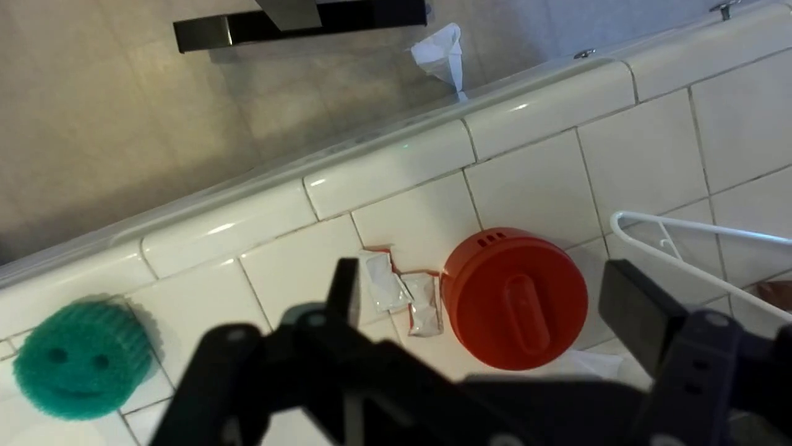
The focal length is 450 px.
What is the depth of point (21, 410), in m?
0.44
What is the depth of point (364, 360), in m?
0.09
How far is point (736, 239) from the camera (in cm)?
46.1
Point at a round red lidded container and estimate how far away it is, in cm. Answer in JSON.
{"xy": [518, 303], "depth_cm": 37.7}
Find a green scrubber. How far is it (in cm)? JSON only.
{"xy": [83, 362], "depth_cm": 38.2}
